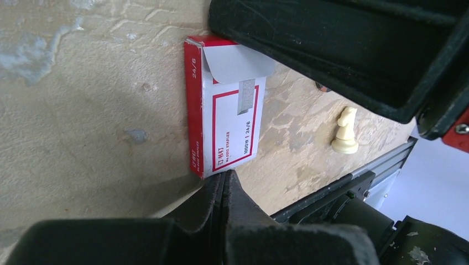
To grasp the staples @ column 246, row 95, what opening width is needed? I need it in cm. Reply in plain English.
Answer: The breadth of the staples @ column 246, row 95 is about 4.0 cm.
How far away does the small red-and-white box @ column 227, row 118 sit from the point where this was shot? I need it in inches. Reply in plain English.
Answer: Looking through the camera, the small red-and-white box @ column 227, row 118 is about 4.6 in away.
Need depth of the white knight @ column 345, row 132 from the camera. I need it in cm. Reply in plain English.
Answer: The white knight @ column 345, row 132 appears at a camera distance of 22.3 cm.
